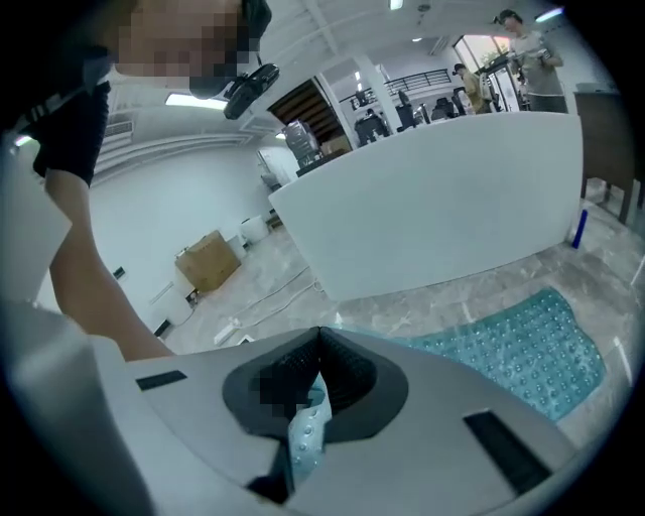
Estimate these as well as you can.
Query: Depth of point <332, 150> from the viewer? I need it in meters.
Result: Point <332, 150> lies at roughly 2.652 m from the camera.
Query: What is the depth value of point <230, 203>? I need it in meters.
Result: In this image, the depth of point <230, 203> is roughly 2.996 m.
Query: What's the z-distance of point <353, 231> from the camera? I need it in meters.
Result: The distance from the camera to point <353, 231> is 0.515 m.
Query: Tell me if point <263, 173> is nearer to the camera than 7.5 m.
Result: Yes.
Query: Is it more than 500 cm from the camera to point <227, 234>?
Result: No.
